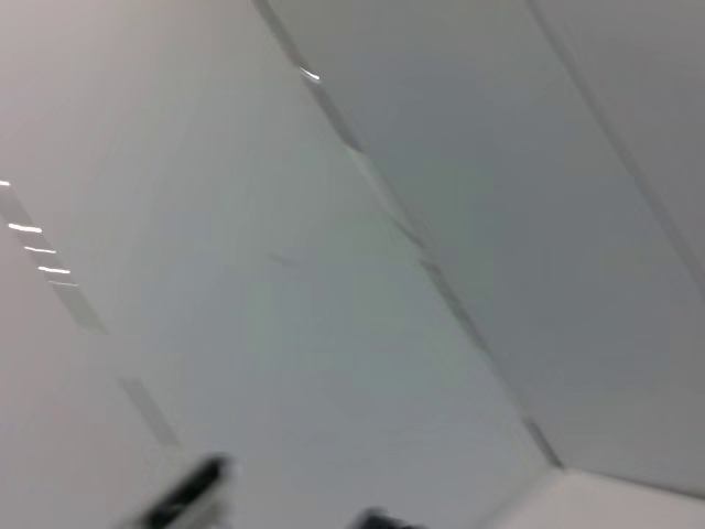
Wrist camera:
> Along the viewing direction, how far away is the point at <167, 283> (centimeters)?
83.6 cm
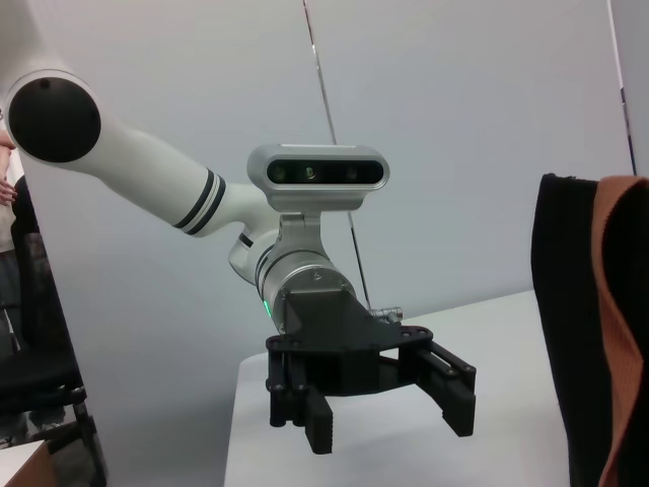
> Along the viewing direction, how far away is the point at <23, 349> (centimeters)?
251.1 cm
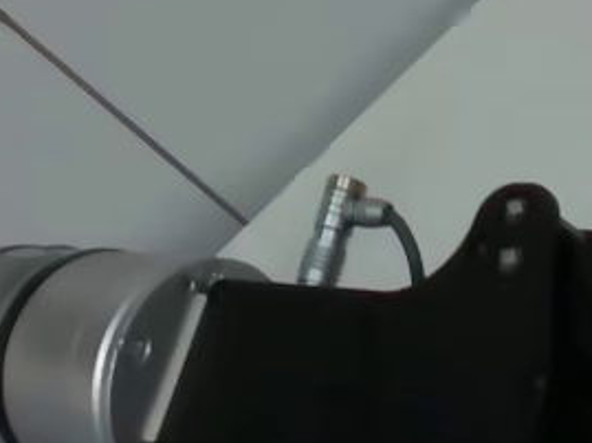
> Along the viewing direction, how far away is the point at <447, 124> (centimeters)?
66.8 cm
